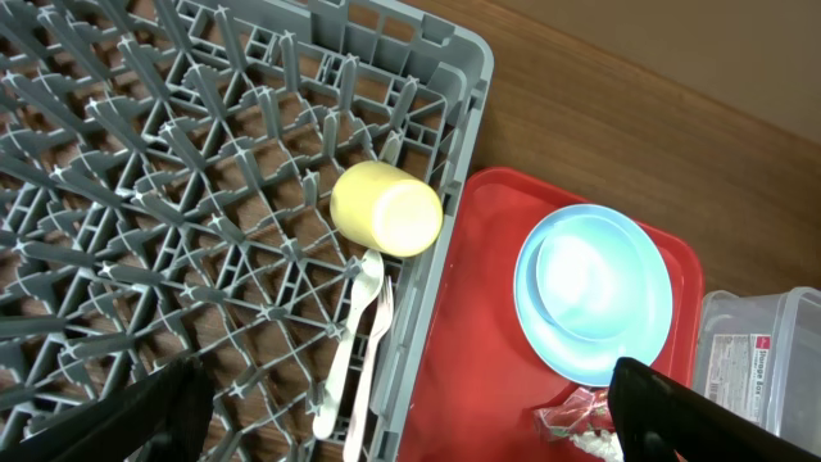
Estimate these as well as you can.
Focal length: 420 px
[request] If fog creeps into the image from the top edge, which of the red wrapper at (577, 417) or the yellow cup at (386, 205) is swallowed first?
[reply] The yellow cup.
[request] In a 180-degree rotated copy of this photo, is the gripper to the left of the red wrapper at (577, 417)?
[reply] No.
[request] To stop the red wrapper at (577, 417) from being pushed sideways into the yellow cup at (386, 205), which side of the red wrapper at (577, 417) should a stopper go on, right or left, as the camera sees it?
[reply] Left.
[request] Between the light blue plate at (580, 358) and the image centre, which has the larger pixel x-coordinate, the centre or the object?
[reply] The object.
